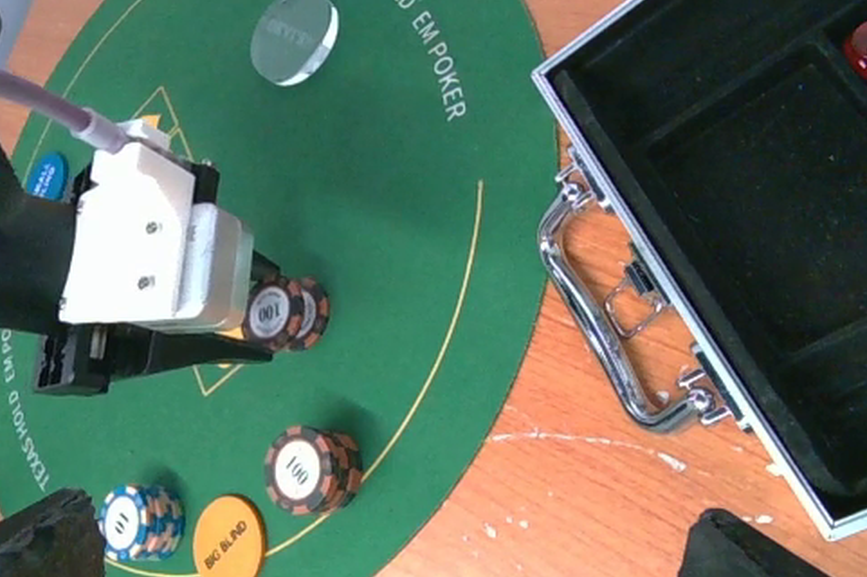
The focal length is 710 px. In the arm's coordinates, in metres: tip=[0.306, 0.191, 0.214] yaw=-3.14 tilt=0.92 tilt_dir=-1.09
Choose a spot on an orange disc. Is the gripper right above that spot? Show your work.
Orange disc: at (229, 531)
Going straight down, the gripper lands at: (686, 513)
Gap right in the picture ≈ -0.225 m
Gap up in the picture ≈ -0.009 m
Picture right, in the arm's axes = (cos(yaw), sin(yaw)) = (cos(-3.14), sin(-3.14)) = (-1.000, -0.002)
Picture up, in the arm's axes = (-sin(yaw), cos(yaw)) = (0.002, -1.000)
Move = gap right × picture right + gap up × picture up = -0.225 × (-1.000, -0.002) + (-0.009) × (0.002, -1.000) = (0.225, 0.009) m
Goal = tip + move = (0.306, 0.191) + (0.225, 0.009) = (0.531, 0.200) m
Length of the move = √(0.225² + 0.009²) = 0.225 m
Lined up (within 0.02 m)? 0.225 ≥ 0.02, so no
